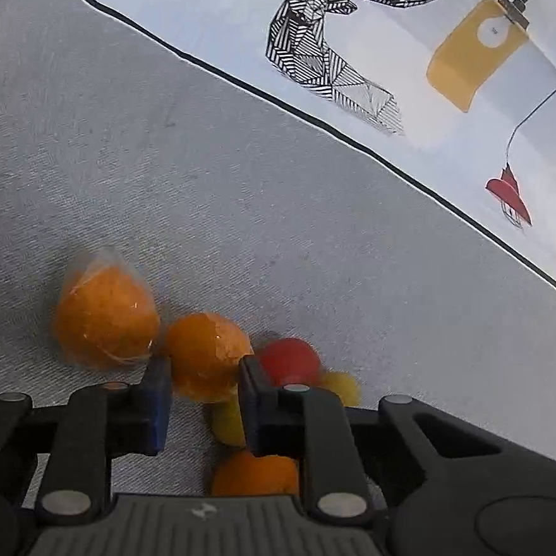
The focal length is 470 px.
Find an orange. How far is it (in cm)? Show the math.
Position in the image: (204, 344)
Opposite edges: (184, 394), (221, 316)
Size in pixels = sqrt((221 - 184)**2 + (394 - 316)**2) = 86 px
True size ~ 2.8 cm
Depth = focal length * true size / size in pixels = 470 * 2.8 / 86 = 15.3 cm
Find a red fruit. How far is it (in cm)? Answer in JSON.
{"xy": [288, 359], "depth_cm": 20.5}
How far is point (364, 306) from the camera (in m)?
0.256
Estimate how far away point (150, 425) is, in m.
0.100
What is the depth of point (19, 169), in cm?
19.0
